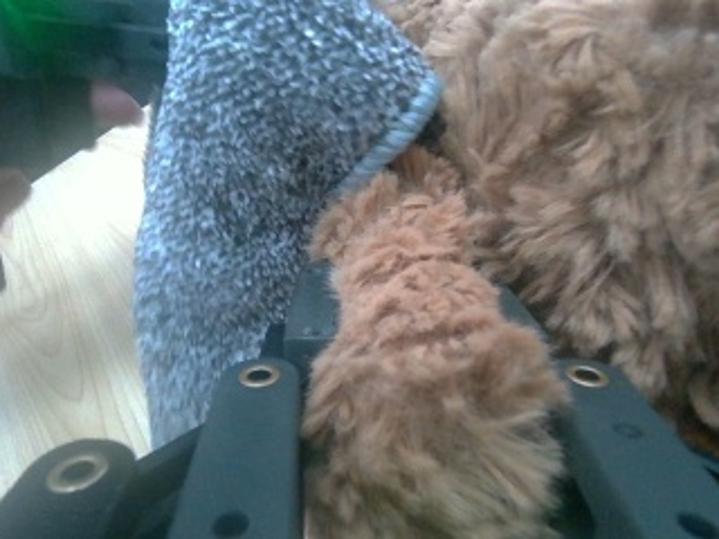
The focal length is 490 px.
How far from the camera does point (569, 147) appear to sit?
0.287 ft

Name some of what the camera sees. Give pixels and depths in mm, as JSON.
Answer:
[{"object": "brown plush limb", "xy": [416, 427], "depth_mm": 65}]

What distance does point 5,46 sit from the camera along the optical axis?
0.392 ft

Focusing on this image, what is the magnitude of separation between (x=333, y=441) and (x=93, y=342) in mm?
204

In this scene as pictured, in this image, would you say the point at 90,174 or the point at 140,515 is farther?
the point at 90,174

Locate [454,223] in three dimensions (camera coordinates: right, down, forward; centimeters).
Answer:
(1.8, -0.8, 9.0)

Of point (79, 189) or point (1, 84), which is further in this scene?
point (79, 189)

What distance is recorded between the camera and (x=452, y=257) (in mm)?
86

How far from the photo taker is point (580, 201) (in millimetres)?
87

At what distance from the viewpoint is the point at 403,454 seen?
6.4 centimetres

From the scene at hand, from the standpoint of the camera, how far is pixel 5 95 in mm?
131

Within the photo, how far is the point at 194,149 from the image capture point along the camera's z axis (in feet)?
0.39

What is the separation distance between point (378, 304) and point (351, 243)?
0.056 ft

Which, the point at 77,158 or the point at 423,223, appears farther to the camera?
the point at 77,158

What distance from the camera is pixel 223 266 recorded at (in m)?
0.12

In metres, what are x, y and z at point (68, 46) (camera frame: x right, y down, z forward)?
(-0.081, -0.062, 0.133)

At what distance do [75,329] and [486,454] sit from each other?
0.781 feet

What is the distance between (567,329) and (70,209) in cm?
34.5
